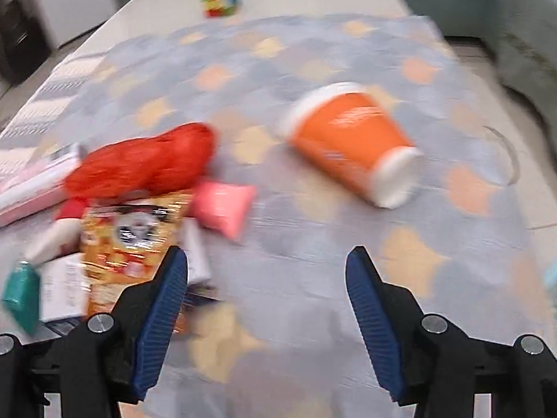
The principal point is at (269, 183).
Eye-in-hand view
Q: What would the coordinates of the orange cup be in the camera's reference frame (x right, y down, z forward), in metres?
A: [0.064, -0.022, 0.274]
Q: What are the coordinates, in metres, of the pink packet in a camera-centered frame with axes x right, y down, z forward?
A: [-0.038, 0.028, 0.279]
